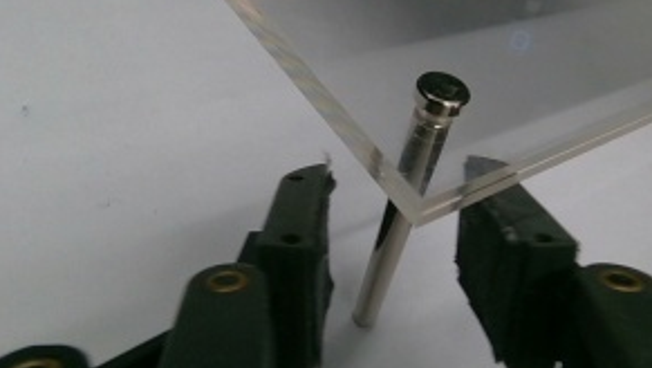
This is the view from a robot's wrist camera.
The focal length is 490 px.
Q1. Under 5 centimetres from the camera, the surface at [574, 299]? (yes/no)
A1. no

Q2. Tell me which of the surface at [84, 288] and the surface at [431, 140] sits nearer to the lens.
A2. the surface at [431, 140]

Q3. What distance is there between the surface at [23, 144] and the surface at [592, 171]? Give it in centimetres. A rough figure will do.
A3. 18 centimetres

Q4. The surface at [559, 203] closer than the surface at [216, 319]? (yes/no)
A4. no

